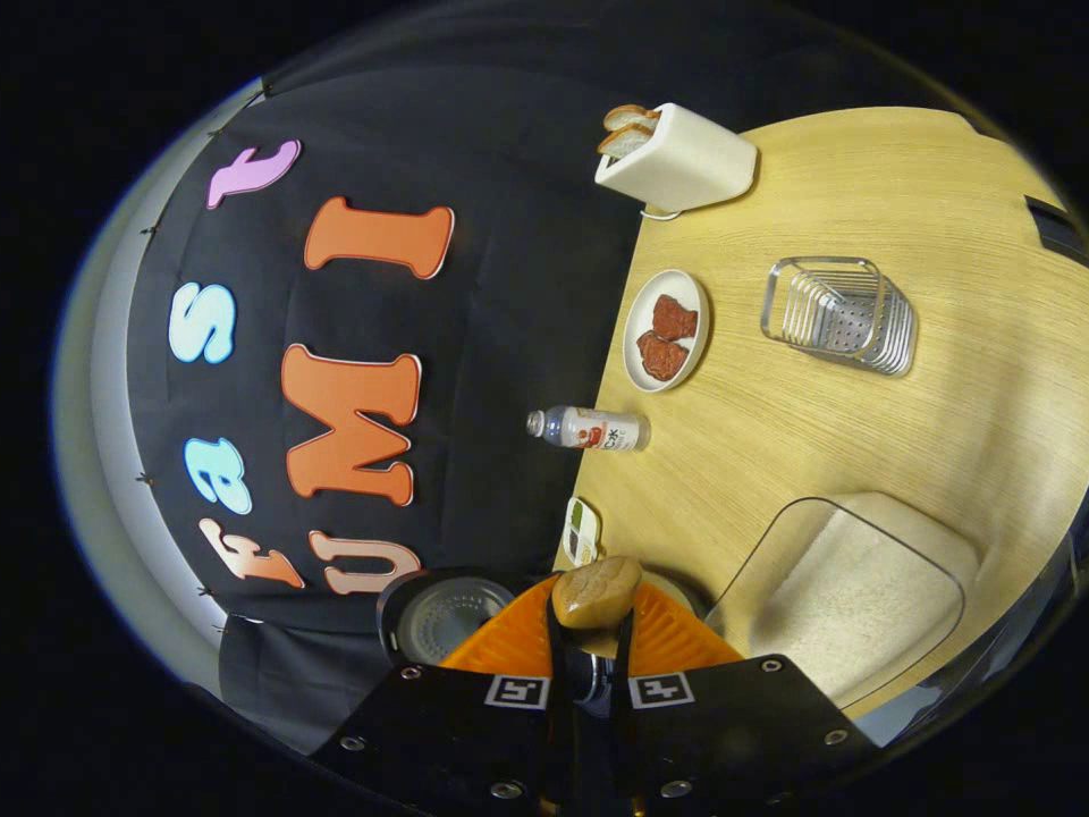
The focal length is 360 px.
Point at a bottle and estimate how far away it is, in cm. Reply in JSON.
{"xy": [591, 429], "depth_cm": 52.0}
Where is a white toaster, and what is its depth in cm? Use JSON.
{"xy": [678, 165], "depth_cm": 32.8}
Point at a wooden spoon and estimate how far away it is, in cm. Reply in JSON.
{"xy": [596, 592], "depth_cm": 10.6}
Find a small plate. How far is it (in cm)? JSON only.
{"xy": [664, 331], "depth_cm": 52.5}
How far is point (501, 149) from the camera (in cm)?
51.9
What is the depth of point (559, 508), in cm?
90.5
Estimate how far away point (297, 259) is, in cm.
47.3
